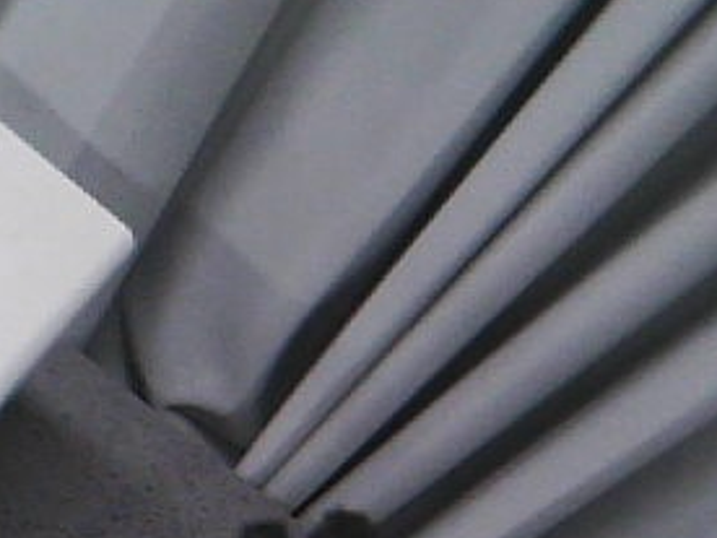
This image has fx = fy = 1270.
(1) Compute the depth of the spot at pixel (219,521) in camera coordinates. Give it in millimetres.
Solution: The camera is 690 millimetres from the spot at pixel (219,521).
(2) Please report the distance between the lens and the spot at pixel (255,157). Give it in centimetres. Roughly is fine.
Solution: The camera is 66 centimetres from the spot at pixel (255,157).
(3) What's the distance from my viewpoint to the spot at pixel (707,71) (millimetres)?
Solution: About 569 millimetres.
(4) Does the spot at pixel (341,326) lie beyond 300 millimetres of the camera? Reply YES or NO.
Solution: YES
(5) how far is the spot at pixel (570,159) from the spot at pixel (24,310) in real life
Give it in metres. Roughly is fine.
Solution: ~0.30 metres
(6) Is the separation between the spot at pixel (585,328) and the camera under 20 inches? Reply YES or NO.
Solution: NO
